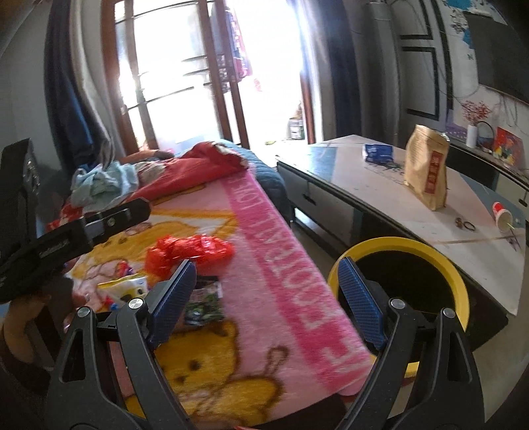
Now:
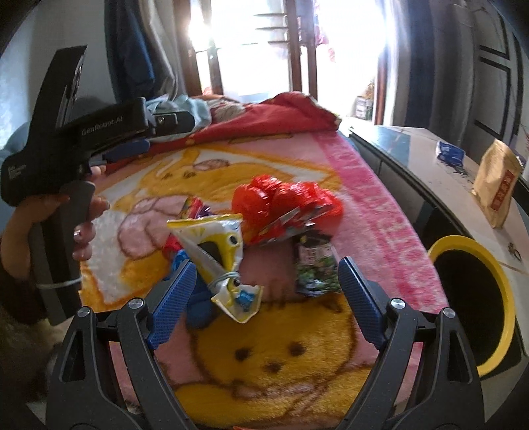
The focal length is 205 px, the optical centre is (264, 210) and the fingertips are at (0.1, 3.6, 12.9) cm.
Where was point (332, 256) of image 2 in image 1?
[215, 293]
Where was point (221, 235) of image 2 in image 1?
[132, 289]
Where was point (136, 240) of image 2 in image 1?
[90, 300]
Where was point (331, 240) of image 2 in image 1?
[220, 279]
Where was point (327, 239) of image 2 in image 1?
[214, 279]
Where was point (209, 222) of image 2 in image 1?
[124, 281]
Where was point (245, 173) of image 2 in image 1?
[162, 232]
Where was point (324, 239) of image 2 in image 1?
[211, 280]
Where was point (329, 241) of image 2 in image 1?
[216, 280]
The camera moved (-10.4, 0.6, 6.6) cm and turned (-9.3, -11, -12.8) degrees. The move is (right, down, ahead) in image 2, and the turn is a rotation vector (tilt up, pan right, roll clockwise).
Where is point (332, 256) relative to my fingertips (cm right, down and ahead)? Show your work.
Same point in image 1: (215, 293)
Lens distortion: too large to triangulate
Depth ≈ 20.1 cm
Right of the camera ≈ 7.1 cm
Down from the camera ≈ 4.8 cm
Offset = (right, down, depth) - fingertips = (7.1, 4.8, 20.1) - (0.1, 3.6, 12.9) = (7.0, 1.2, 7.2) cm
Between the fingers? no
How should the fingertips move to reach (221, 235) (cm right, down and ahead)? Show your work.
Same point in image 1: (132, 289)
Lens distortion: too large to triangulate
Depth ≈ 18.9 cm
Right of the camera = (x - centre x) × depth / focal length = (221 - 264) × 18.9 / 205 = -4.0 cm
Down from the camera = (y - centre y) × depth / focal length = (235 - 210) × 18.9 / 205 = 2.3 cm
Offset = (right, down, depth) - fingertips = (-4.0, 2.3, 18.9) - (0.1, 3.6, 12.9) = (-4.1, -1.3, 6.0) cm
Between the fingers? no
